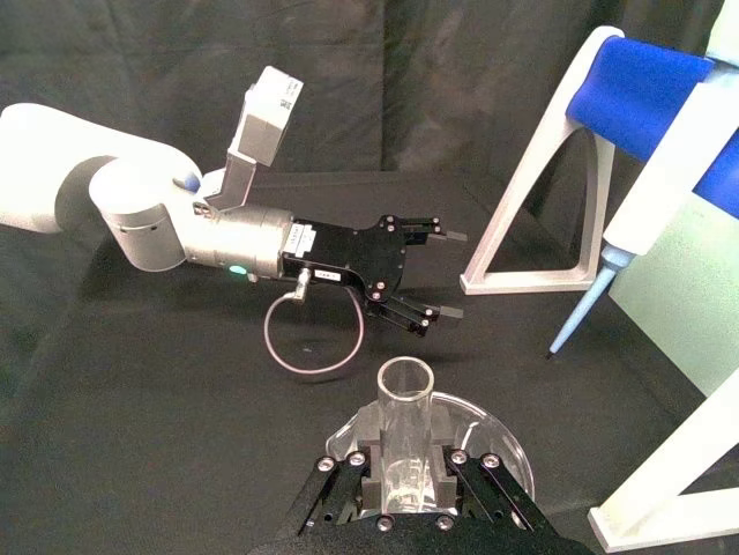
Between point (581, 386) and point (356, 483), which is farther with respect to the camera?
point (581, 386)

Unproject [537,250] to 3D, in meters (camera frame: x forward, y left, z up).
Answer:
(0.619, -0.230, 0.038)

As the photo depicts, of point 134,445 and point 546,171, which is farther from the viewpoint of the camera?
point 546,171

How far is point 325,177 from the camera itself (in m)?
0.78

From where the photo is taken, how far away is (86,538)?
0.29 meters

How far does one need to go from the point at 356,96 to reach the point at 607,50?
42.3cm

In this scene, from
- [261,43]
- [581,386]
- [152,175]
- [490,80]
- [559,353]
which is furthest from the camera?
[490,80]

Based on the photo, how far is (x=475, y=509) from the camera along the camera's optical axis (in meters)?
0.13

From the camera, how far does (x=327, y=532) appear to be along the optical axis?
0.10 metres

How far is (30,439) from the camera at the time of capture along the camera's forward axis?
1.143ft

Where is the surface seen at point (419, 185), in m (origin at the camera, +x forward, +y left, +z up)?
(0.767, -0.086, 0.156)

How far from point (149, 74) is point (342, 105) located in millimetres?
291

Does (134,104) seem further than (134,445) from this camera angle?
Yes

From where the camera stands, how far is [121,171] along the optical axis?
1.135 ft

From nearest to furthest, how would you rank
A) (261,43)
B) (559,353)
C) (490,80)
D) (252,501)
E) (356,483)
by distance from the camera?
(356,483) < (252,501) < (559,353) < (261,43) < (490,80)

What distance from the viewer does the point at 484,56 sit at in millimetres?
708

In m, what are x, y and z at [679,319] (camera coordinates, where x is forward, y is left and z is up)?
(0.787, -0.543, -0.072)

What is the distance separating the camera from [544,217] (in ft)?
2.76

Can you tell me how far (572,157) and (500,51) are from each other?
0.22 metres

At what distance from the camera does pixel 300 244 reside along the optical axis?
0.37 m

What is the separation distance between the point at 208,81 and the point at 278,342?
0.46 metres

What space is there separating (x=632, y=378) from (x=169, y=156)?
47.3 cm

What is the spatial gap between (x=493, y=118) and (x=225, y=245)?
57.9cm
